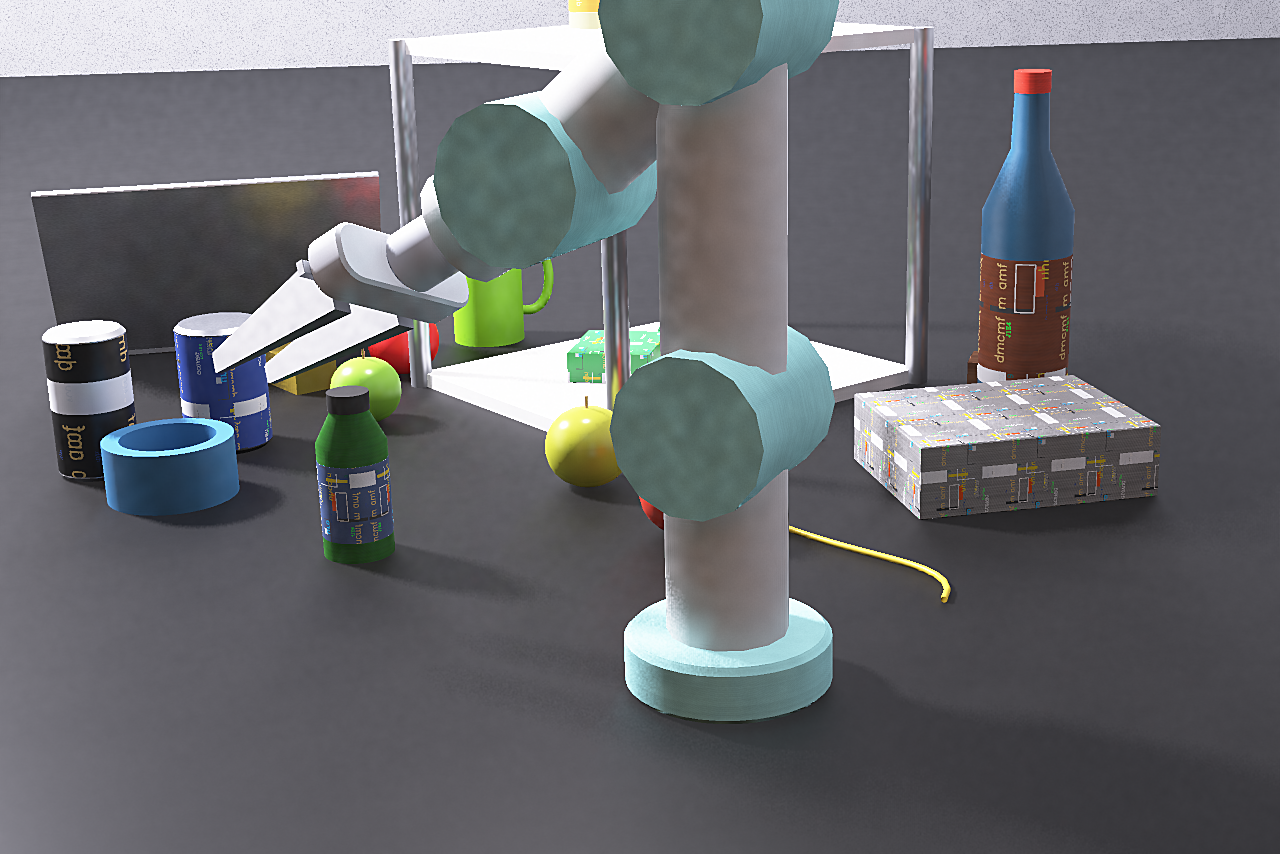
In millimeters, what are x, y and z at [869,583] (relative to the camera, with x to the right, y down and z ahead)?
(155, 106, 1200)

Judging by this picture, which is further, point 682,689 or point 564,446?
point 564,446

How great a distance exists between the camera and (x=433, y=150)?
328.4 centimetres

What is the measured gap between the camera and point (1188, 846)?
0.86m

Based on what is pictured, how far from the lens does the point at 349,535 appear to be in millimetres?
1256

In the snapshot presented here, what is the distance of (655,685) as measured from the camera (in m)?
1.01

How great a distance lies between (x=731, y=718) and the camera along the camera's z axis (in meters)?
1.00

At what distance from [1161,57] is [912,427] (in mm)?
3527

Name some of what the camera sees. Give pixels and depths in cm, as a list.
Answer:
- can [227, 390]: 149.8 cm
- bottle [354, 480]: 124.5 cm

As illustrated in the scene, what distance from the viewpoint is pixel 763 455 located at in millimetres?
950

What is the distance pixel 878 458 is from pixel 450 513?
1.106 feet

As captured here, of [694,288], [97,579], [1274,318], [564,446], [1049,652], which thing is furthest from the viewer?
[1274,318]

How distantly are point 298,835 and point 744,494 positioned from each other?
292 millimetres

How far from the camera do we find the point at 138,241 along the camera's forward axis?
1762 mm

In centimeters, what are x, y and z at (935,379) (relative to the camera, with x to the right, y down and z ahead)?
(28.0, -4.5, 168.5)

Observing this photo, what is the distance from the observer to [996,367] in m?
1.50

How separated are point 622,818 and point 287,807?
0.578 ft

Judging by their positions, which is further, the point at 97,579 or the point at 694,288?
the point at 97,579
